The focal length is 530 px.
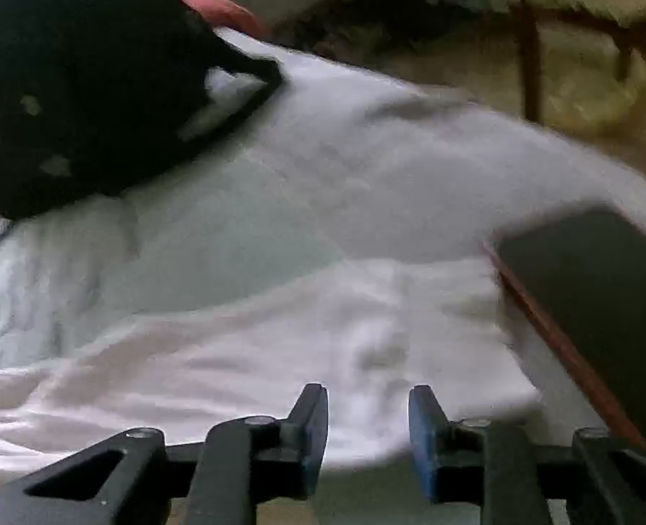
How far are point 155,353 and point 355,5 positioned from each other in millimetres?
2021

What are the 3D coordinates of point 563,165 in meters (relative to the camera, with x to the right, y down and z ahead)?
(0.142, -0.059, 0.294)

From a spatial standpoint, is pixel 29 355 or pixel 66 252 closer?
pixel 29 355

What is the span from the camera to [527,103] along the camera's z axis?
3.338 ft

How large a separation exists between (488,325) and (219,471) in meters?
0.17

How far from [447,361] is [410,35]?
5.715 ft

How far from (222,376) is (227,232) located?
127 millimetres

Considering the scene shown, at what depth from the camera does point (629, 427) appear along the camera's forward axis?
162 millimetres

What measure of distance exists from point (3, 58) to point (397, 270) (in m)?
0.49

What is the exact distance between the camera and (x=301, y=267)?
0.969ft

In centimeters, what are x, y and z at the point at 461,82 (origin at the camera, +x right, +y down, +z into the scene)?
(38.3, -51.2, 142.6)

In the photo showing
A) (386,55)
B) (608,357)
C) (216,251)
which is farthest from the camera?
(386,55)

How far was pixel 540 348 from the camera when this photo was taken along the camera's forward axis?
20.5 cm

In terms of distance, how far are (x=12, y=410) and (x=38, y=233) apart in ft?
0.91

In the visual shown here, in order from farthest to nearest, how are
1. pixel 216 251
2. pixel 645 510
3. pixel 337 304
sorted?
1. pixel 216 251
2. pixel 337 304
3. pixel 645 510

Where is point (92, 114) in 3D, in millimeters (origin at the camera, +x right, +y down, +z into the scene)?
(-234, -148, 494)

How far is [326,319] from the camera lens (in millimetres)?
252

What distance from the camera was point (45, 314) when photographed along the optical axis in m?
0.39

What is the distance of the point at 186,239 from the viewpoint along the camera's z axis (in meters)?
0.37

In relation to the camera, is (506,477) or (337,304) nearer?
(506,477)

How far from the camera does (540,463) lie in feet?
0.26

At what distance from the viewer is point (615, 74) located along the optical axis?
113.6 cm
